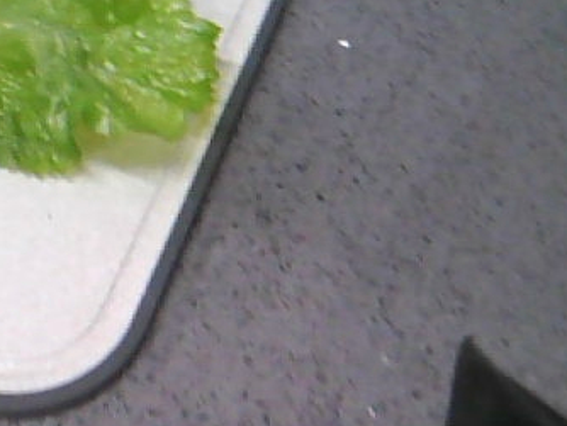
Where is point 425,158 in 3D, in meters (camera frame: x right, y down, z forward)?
(0.056, -0.022, 0.344)

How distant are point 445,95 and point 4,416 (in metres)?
0.22

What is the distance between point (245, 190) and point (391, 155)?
0.07 metres

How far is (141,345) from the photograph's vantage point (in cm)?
26.9

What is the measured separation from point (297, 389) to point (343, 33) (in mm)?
167

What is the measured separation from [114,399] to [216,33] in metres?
0.14

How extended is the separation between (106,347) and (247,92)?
12.9 cm

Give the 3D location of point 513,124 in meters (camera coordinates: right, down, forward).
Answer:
(0.095, -0.037, 0.367)

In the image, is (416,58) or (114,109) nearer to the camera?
(114,109)

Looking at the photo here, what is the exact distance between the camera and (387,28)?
1.247 feet

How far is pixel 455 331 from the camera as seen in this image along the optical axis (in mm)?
304

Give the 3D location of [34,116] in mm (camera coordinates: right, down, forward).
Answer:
(-86, -34, 283)

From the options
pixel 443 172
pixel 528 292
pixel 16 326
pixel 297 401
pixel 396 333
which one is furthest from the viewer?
pixel 443 172

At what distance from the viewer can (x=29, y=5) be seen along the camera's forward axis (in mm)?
300

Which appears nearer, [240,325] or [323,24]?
[240,325]

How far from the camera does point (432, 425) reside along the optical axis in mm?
283

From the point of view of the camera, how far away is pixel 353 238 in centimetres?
31.4

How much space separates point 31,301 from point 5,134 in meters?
0.06

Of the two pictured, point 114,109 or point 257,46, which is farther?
point 257,46

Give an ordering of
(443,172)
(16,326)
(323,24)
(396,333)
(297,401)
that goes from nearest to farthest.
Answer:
(16,326) < (297,401) < (396,333) < (443,172) < (323,24)

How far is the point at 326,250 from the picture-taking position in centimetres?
30.9

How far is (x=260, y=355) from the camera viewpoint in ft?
0.92

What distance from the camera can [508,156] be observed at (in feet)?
1.17
